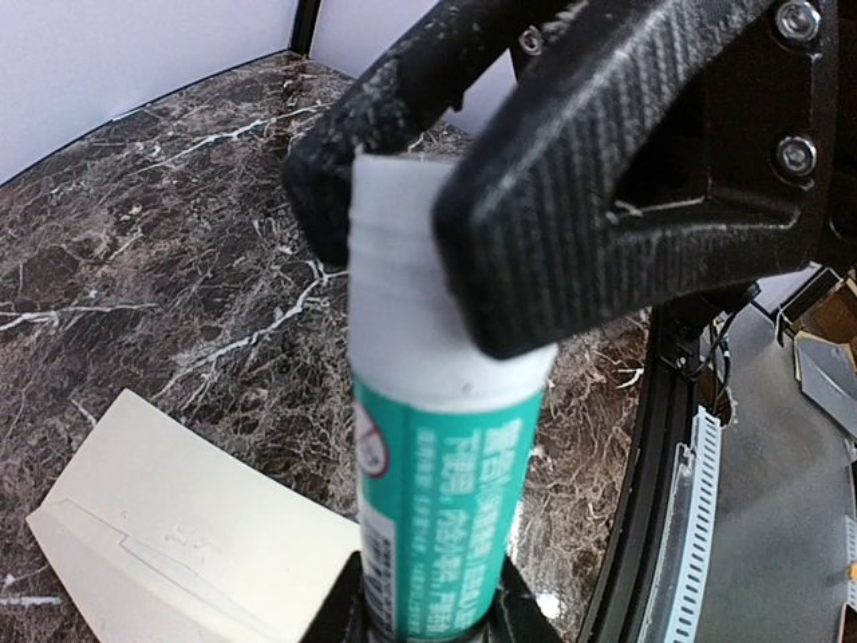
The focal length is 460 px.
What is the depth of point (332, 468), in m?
0.310
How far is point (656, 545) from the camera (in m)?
0.338
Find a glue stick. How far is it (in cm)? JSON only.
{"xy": [435, 508], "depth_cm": 5.5}
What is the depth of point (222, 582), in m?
0.238
